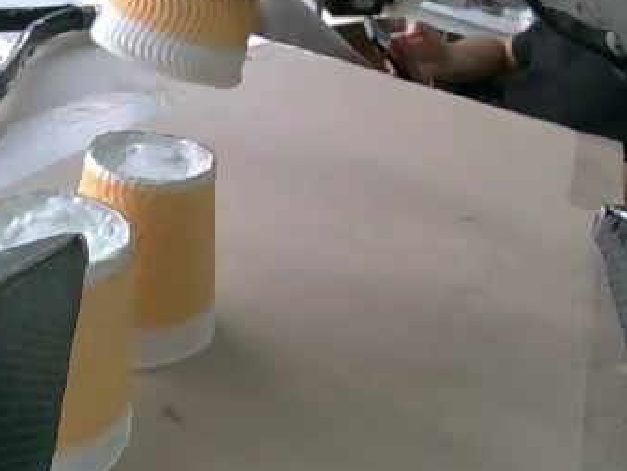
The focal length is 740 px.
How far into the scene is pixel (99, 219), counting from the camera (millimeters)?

approximately 229 mm

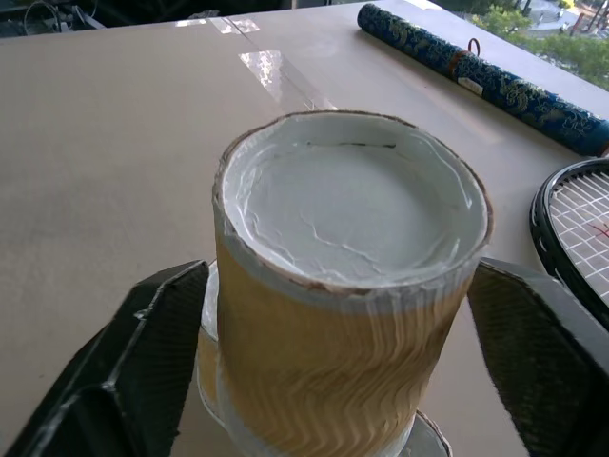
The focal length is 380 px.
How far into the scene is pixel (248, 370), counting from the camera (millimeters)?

approximately 76 mm

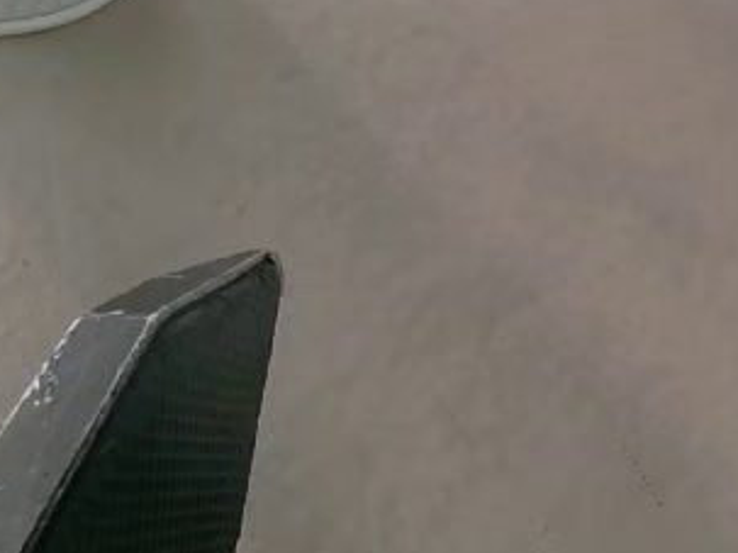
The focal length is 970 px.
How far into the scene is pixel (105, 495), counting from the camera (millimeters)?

approximately 69 mm

